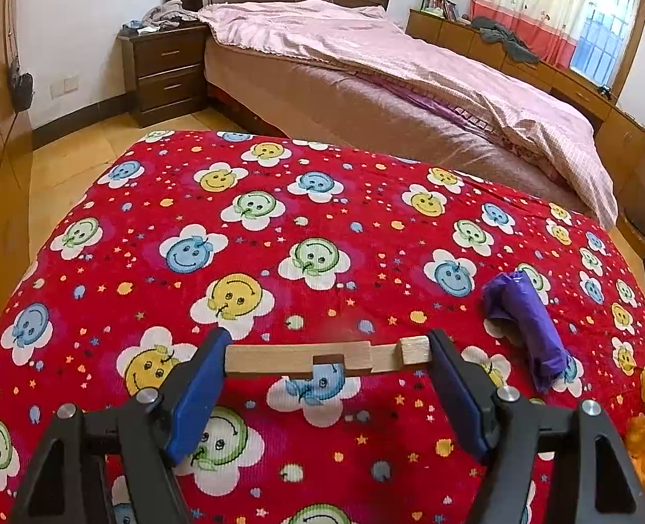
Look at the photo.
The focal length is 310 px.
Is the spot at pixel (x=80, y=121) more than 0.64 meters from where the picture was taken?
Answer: yep
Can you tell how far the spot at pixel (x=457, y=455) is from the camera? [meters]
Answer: 0.111 meters
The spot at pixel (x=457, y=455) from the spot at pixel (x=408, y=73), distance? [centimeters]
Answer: 98.0 centimeters
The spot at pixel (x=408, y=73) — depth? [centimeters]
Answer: 80.5 centimeters
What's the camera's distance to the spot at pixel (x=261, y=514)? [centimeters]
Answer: 8.8 centimeters
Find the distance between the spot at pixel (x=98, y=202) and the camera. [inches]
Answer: 7.2 inches
